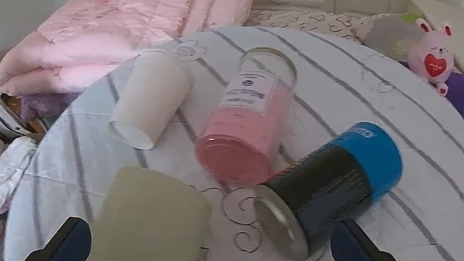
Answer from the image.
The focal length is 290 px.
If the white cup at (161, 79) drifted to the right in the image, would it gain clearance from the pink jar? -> no
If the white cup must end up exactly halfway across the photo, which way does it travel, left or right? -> right
